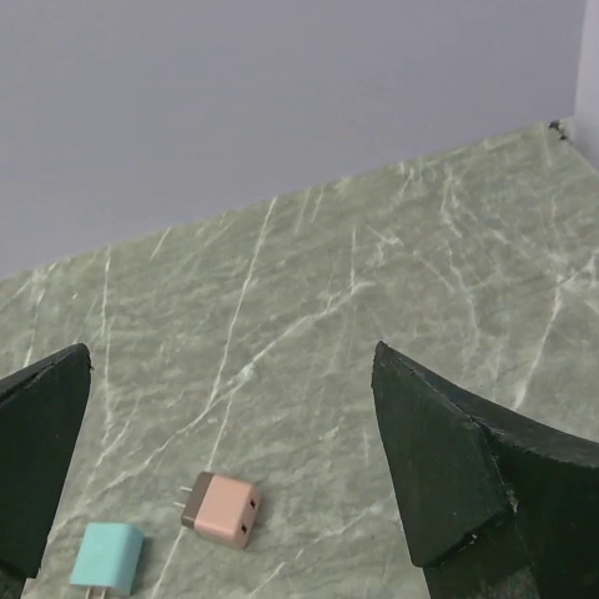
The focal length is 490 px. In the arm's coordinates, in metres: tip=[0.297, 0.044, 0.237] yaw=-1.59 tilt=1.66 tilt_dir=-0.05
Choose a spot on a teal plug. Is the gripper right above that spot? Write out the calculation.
Teal plug: at (106, 562)
Where the gripper would land: (364, 579)
Gap right in the image ≈ -0.172 m
Gap up in the image ≈ 0.017 m
Image right, in the arm's axes = (cos(yaw), sin(yaw)) = (cos(-1.59), sin(-1.59)) = (-0.019, -1.000)
Image up, in the arm's axes = (-sin(yaw), cos(yaw)) = (1.000, -0.019)
Move = gap right · image right + gap up · image up = -0.172 · (-0.019, -1.000) + 0.017 · (1.000, -0.019) = (0.020, 0.172) m
Goal = tip + move = (0.297, 0.044) + (0.020, 0.172) = (0.317, 0.216) m
Length of the move = √(0.020² + 0.172²) = 0.173 m
Lined up (within 0.02 m)? 0.173 ≥ 0.02, so no
